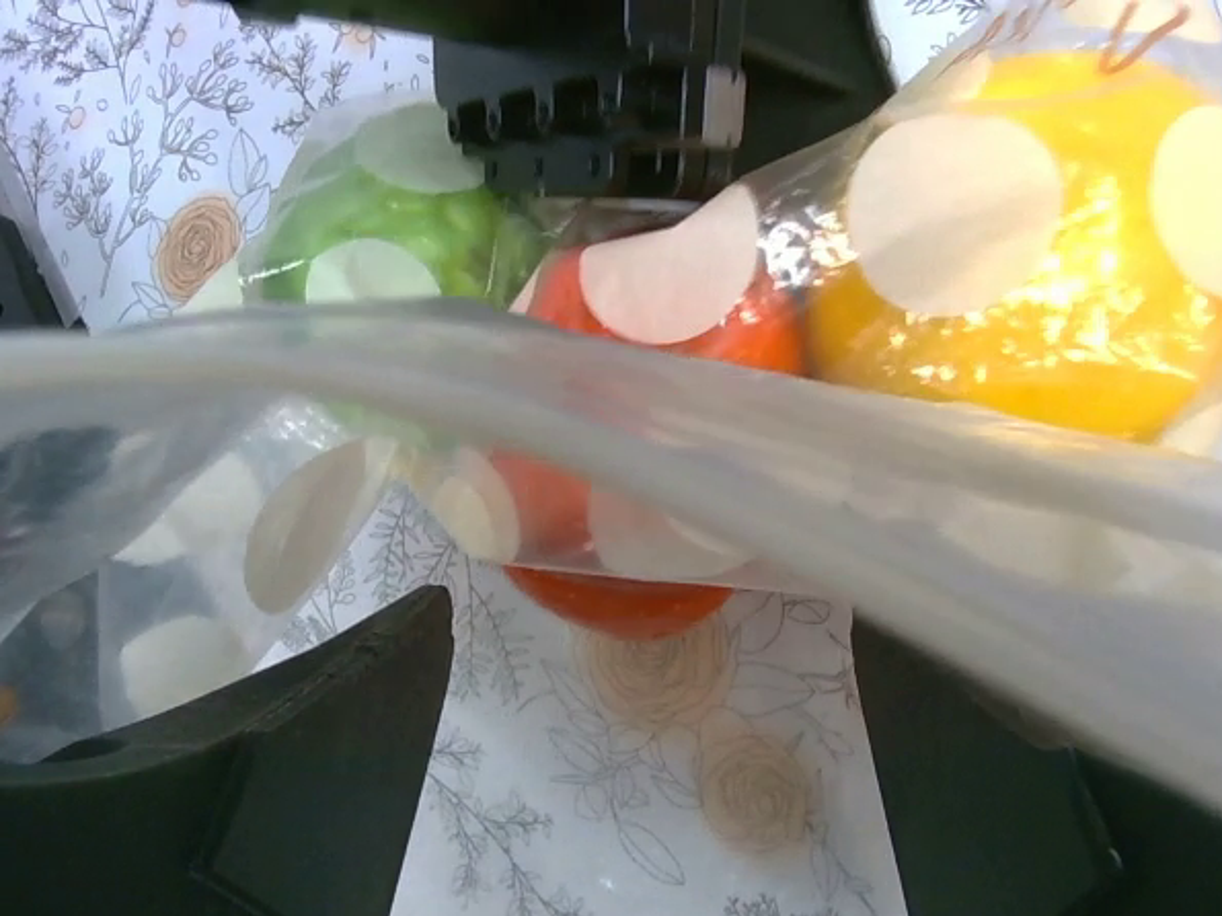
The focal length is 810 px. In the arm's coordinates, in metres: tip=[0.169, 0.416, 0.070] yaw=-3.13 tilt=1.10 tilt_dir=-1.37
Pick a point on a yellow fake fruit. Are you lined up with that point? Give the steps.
Yellow fake fruit: at (1029, 292)
Going straight down, the gripper lands at: (724, 619)
Gap right in the picture: about 0.065 m
Gap up in the picture: about 0.040 m
Picture right, in the arm's axes = (cos(yaw), sin(yaw)) = (cos(-3.13), sin(-3.13)) = (-1.000, -0.012)
Picture up, in the arm's axes = (-sin(yaw), cos(yaw)) = (0.012, -1.000)
Move = gap right * picture right + gap up * picture up = 0.065 * (-1.000, -0.012) + 0.040 * (0.012, -1.000) = (-0.065, -0.041) m
New position = tip + move = (0.169, 0.416) + (-0.065, -0.041) = (0.104, 0.375) m
Length of the move = sqrt((-0.065)^2 + (-0.041)^2) = 0.077 m
Lined up (within 0.02 m)? 0.077 >= 0.02, so no
